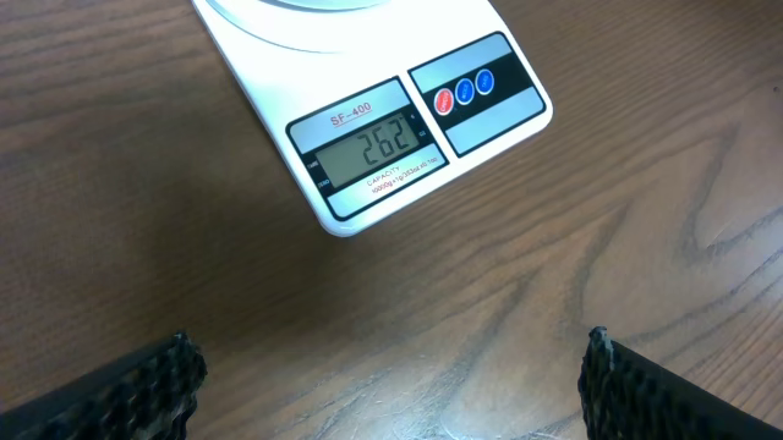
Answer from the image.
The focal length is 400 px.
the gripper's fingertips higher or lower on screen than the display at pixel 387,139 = lower
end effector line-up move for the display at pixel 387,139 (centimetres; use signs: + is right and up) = [0, 2]
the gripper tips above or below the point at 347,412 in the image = above
